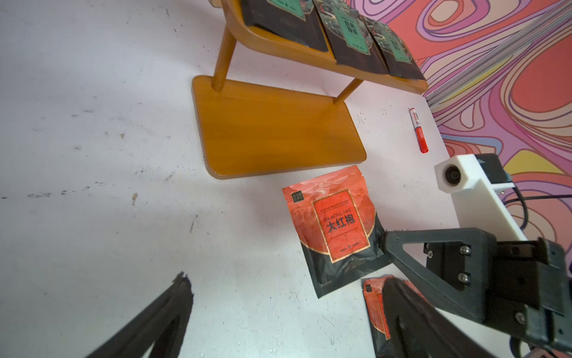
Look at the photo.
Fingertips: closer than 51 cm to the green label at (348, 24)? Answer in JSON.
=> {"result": true}
